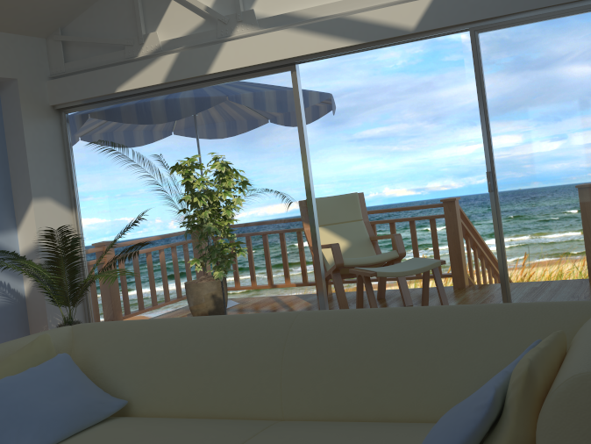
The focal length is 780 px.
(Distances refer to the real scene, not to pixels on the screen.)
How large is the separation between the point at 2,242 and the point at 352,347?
421 centimetres

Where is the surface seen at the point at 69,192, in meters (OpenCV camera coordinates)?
(-1.85, -0.25, 6.50)

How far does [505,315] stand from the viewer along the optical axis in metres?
2.52

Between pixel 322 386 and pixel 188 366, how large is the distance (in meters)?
0.57

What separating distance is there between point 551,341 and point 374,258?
14.3ft

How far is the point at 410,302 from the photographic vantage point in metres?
6.51

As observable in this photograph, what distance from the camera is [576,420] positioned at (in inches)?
67.6

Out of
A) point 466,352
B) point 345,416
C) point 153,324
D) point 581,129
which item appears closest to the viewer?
point 466,352

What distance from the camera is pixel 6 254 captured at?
555cm

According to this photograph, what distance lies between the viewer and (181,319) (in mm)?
3182

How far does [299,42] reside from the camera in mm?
5285

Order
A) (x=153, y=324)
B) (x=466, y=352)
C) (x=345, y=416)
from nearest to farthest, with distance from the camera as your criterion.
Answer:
(x=466, y=352), (x=345, y=416), (x=153, y=324)

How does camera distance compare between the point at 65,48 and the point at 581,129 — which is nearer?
the point at 581,129

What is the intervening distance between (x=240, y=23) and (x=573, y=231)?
2703mm

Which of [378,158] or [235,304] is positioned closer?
[235,304]

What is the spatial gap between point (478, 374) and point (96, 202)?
4.56 m

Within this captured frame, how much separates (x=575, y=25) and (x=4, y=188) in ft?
14.3

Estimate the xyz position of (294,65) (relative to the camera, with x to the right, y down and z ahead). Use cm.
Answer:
(-1, -110, 543)

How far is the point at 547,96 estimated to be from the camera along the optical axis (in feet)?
15.2

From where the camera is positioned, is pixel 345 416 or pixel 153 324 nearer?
pixel 345 416

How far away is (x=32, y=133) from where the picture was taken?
6.19 meters

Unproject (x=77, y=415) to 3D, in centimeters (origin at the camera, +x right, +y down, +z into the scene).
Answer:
(-76, 68, 283)

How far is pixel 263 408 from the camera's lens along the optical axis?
281 cm
